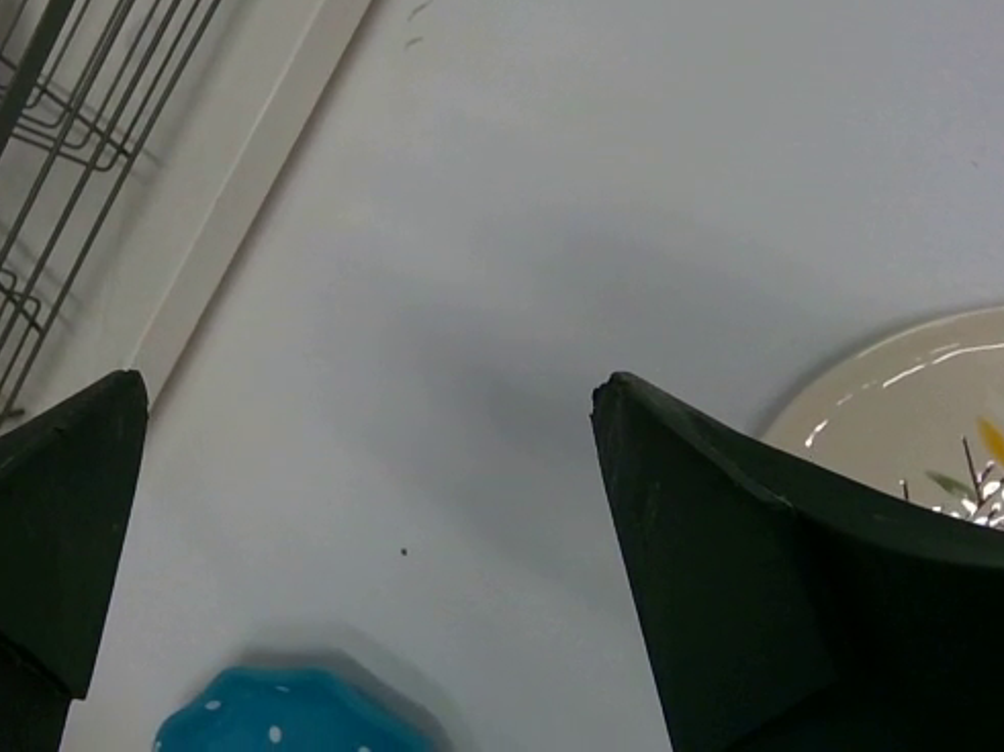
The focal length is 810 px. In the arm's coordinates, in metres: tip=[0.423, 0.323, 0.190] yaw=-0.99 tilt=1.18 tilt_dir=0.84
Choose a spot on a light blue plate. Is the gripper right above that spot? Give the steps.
Light blue plate: pixel (252, 710)
Spot straight below the gripper: (643, 432)
Offset right in the picture ≈ -0.187 m
Offset up in the picture ≈ -0.121 m
Picture right, in the arm's axes = (cos(yaw), sin(yaw)) = (cos(-0.99), sin(-0.99)) = (0.549, -0.836)
Picture up, in the arm's axes = (-sin(yaw), cos(yaw)) = (0.836, 0.549)
Move = offset right · picture right + offset up · picture up = -0.187 · (0.549, -0.836) + (-0.121) · (0.836, 0.549) = (-0.204, 0.090) m
New position = tip + move = (0.423, 0.323) + (-0.204, 0.090) = (0.219, 0.413) m
Length of the move = √((-0.204)² + 0.090²) = 0.223 m
Lined up (within 0.02 m)? 0.223 ≥ 0.02, so no
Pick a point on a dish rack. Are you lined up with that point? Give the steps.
Dish rack: pixel (7, 246)
Spot straight below the gripper: (643, 432)
Offset right in the picture ≈ -0.329 m
Offset up in the picture ≈ 0.112 m
Picture right, in the arm's axes = (cos(yaw), sin(yaw)) = (cos(-0.99), sin(-0.99)) = (0.549, -0.836)
Picture up, in the arm's axes = (-sin(yaw), cos(yaw)) = (0.836, 0.549)
Move = offset right · picture right + offset up · picture up = -0.329 · (0.549, -0.836) + 0.112 · (0.836, 0.549) = (-0.087, 0.337) m
New position = tip + move = (0.423, 0.323) + (-0.087, 0.337) = (0.336, 0.660) m
Length of the move = √((-0.087)² + 0.337²) = 0.348 m
Lined up (within 0.02 m)? 0.348 ≥ 0.02, so no
